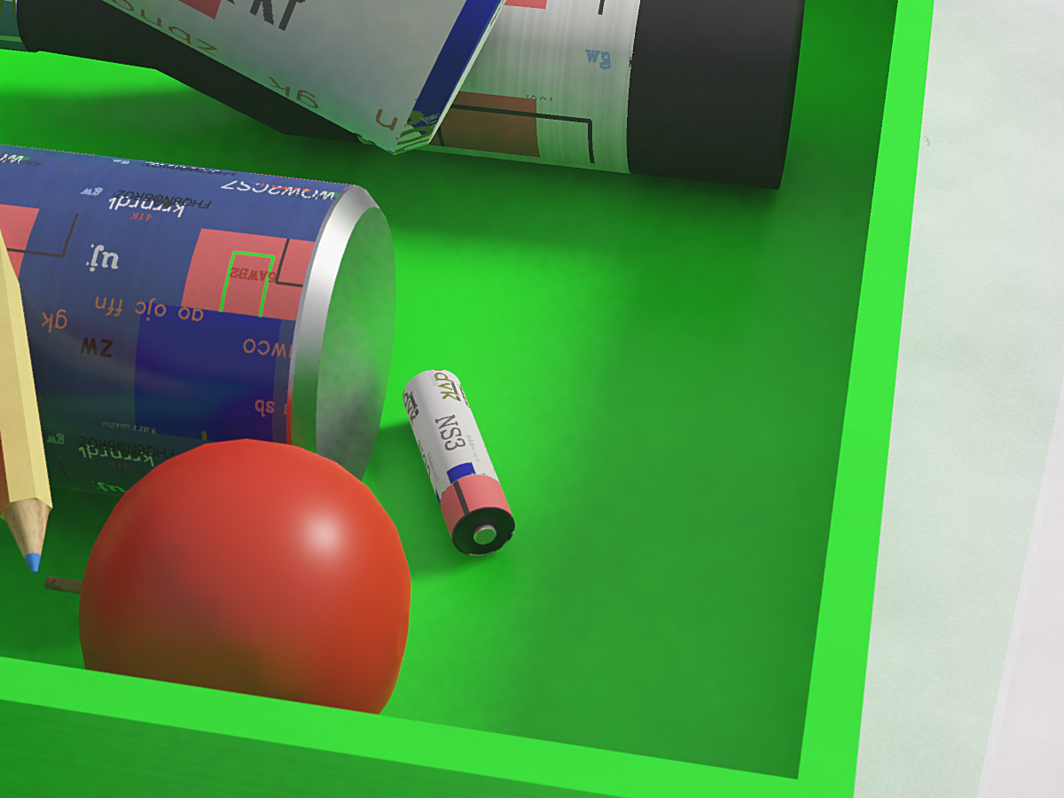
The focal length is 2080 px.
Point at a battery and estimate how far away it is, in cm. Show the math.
Position in the image: (457, 463)
Edge pixels: (428, 473), (486, 451)
Apparent span = √((486 − 428)² + (473 − 451)²) = 62 px
True span ≈ 1.4 cm
Distance from the camera = focal length × true span / apparent span = 2080 × 1.4 / 62 = 47.0 cm
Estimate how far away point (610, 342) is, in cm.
51.8
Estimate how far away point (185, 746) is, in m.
0.327
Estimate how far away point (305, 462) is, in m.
0.389
